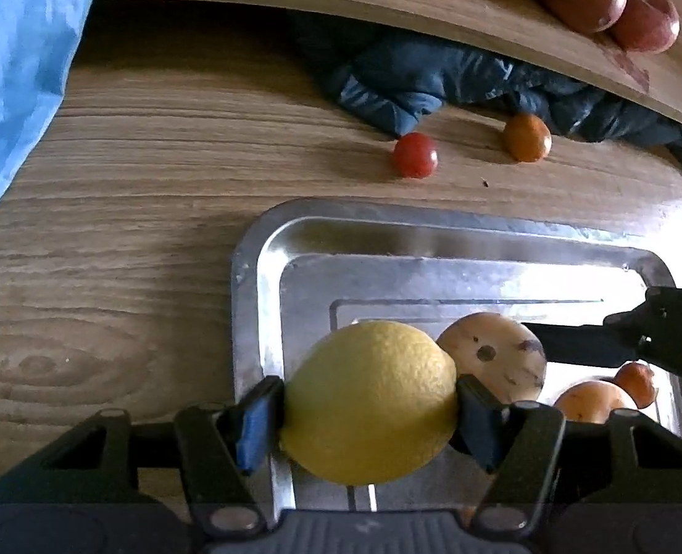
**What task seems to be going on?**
Picking up or placing fruit

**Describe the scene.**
A black gripper holds a yellow, lemon-like fruit over a shiny metal tray on a wooden surface. Other round, fruit-like items sit on the tray, and a small red one and a small orange one lie beyond it. Dark, puffy fabric is bunched up at the back, and something blue hangs at the upper left.

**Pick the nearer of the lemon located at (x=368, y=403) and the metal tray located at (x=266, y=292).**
lemon

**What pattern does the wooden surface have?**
It has streaky wood grain lines, with a knot-like swirl at the left.

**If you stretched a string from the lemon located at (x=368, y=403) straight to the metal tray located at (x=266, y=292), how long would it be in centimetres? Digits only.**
7.5

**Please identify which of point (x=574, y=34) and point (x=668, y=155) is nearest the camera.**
point (x=574, y=34)

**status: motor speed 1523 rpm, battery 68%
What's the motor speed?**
The motor speed is 1523 rpm.

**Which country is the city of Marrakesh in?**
Marrakesh is in Morocco.

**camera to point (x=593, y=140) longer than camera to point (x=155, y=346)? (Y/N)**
Y

